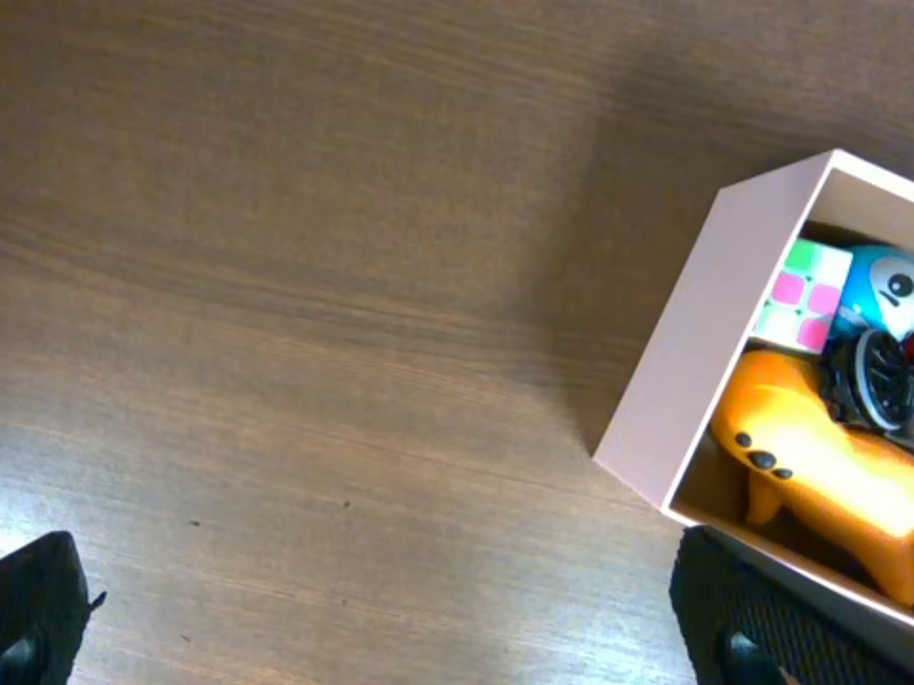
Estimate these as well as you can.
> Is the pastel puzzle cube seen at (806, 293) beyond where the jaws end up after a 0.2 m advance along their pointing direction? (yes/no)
yes
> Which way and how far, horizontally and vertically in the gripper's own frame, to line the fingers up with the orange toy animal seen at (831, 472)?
0.234 m to the right and 0.131 m down
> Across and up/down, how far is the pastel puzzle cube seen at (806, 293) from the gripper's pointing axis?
0.224 m to the right and 0.048 m down
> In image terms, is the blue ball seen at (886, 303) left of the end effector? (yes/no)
no
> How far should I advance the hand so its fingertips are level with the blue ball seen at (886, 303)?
0.233 m
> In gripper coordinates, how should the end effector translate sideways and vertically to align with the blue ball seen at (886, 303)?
0.265 m to the right and 0.052 m down
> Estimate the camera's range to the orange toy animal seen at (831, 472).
0.324 m
